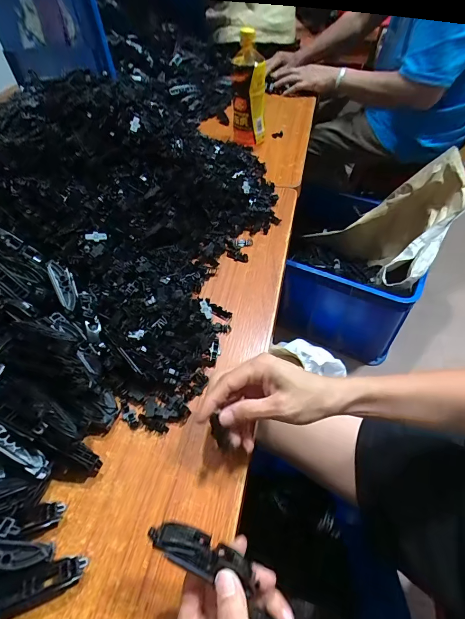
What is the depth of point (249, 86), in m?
0.633
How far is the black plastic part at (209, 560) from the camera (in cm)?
21.9
